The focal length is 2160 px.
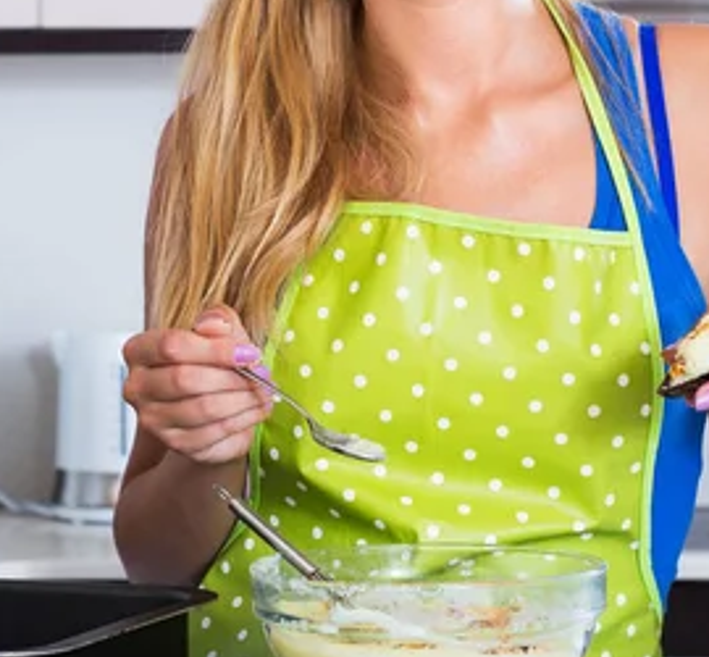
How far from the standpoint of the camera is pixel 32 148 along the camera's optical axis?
324cm

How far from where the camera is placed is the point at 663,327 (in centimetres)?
171

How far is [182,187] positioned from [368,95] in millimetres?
178

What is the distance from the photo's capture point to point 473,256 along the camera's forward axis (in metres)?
1.73

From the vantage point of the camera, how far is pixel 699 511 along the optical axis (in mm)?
3137

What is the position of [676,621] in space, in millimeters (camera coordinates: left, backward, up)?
(-407, -2753, -370)

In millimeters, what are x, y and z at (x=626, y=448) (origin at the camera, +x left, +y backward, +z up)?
(-215, -1713, -94)

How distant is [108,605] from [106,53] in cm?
180

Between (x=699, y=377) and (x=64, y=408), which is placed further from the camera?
(x=64, y=408)

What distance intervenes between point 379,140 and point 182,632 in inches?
21.4

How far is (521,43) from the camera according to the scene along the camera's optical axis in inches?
72.2

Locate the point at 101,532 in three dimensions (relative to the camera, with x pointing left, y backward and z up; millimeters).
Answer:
(347, -2978, -278)

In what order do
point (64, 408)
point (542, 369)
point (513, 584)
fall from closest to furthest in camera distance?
point (513, 584)
point (542, 369)
point (64, 408)

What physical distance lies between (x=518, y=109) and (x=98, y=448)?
4.54 ft

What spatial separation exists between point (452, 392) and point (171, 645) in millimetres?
395

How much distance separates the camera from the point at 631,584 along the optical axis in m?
1.70

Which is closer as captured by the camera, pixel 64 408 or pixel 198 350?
pixel 198 350

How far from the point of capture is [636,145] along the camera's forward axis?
176cm

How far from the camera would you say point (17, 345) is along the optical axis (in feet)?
10.7

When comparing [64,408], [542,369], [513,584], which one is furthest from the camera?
[64,408]

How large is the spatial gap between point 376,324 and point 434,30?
0.27 metres

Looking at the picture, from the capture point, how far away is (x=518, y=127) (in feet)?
5.89

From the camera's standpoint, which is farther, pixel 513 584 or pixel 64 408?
pixel 64 408
